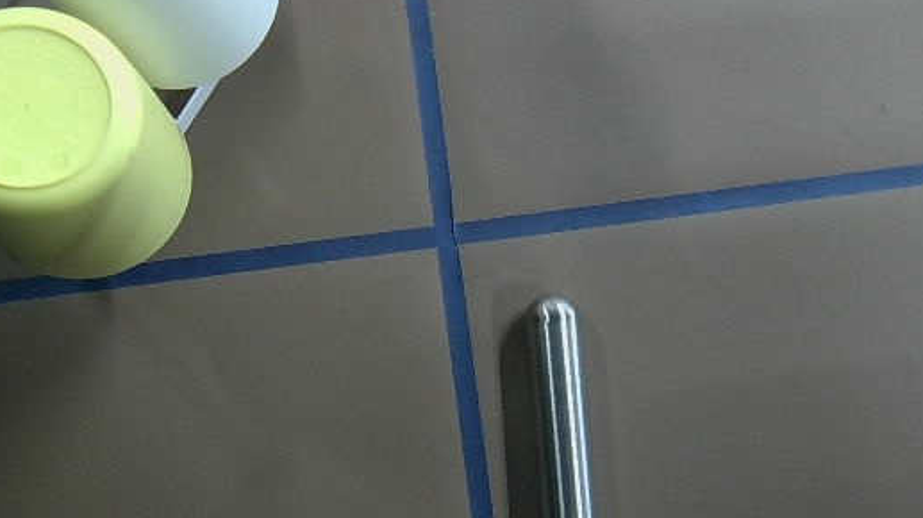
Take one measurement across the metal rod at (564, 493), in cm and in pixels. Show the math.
Real size ≈ 1.8 cm
Edge pixels: (549, 495), (592, 491)
Size in the image = sqrt((592 - 549)^2 + (495 - 491)^2) = 43 px
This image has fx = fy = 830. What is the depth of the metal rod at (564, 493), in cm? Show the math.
Distance from the camera = focal length * real size / size in the image = 830 * 1.8 / 43 = 34.7 cm
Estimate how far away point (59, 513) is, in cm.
36.9
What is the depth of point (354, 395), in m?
0.372
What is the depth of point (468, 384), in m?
0.372
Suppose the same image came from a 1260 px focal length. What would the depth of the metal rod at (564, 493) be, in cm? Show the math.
Distance from the camera = focal length * real size / size in the image = 1260 * 1.8 / 43 = 52.7 cm
